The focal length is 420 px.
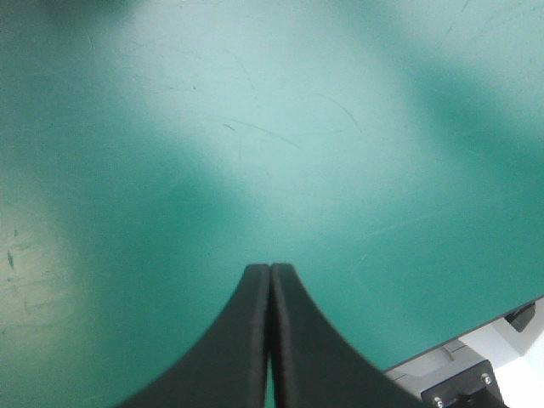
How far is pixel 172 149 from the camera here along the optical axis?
257 millimetres

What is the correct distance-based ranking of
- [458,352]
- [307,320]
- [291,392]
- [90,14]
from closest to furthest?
1. [291,392]
2. [307,320]
3. [90,14]
4. [458,352]

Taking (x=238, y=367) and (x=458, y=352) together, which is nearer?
(x=238, y=367)

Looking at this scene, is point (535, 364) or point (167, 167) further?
point (535, 364)

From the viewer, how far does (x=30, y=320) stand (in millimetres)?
247

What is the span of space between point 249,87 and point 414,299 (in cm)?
18.6

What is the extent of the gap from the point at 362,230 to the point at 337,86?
0.10 meters

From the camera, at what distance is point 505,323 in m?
0.38

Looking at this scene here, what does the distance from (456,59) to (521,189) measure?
0.11 meters

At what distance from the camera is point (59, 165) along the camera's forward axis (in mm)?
244

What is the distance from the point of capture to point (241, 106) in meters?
0.26

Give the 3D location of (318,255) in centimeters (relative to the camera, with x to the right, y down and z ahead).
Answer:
(3.3, 4.8, 28.1)

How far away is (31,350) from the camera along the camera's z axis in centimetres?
24.8

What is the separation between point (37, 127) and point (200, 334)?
15.7 cm

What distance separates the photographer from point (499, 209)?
1.010ft

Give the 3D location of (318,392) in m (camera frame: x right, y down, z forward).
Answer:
(0.007, 0.031, 0.062)

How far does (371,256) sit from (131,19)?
0.21 meters

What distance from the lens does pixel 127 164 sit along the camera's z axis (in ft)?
0.83

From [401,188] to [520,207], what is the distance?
9.6 centimetres

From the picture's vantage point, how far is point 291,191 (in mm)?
275

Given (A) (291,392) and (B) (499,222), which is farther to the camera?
(B) (499,222)

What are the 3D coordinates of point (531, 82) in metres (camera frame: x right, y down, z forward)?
(0.190, -0.073, 0.307)

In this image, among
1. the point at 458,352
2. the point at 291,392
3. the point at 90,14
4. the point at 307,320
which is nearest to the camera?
the point at 291,392
